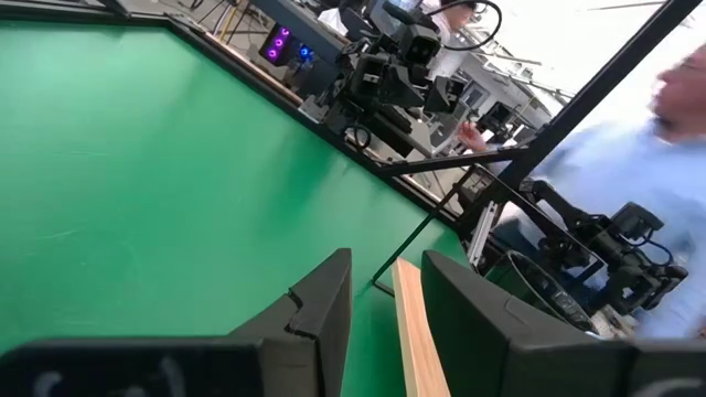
Say the depth of pixel (457, 346). I need it in centimetres. Roughly is fine. Answer in a sentence.
That's 8 cm.
Say the depth of pixel (345, 309). I need it in centimetres. Roughly is fine. Answer in a sentence.
That's 9 cm.
Say the depth of pixel (7, 161). I need it in centimetres. Roughly is fine. Answer in a sentence.
That's 20 cm.
